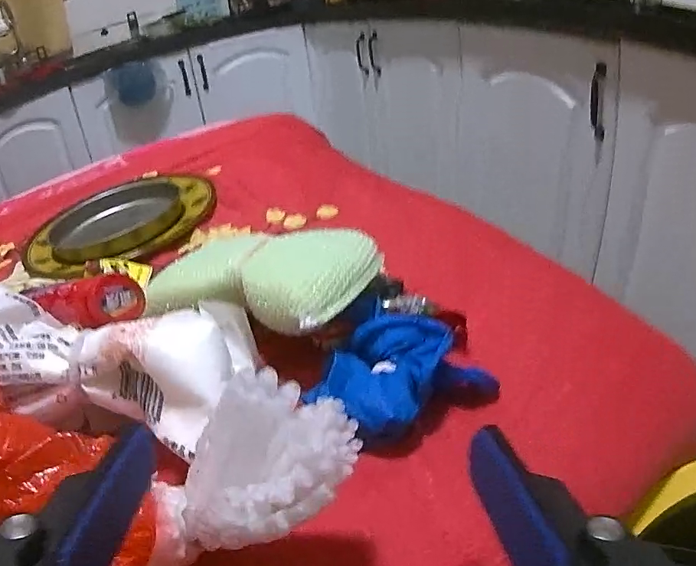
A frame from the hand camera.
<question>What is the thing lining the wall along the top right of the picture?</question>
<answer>It is a row of white kitchen cabinets with dark handles.</answer>
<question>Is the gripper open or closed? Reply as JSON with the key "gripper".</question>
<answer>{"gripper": "open"}</answer>
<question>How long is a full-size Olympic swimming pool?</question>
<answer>50 metres</answer>
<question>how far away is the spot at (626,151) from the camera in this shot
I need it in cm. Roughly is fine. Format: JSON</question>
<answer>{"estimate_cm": 62}</answer>
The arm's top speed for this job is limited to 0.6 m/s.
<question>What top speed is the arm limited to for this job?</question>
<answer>0.6 m/s</answer>
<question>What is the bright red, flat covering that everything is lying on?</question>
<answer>A red tablecloth</answer>
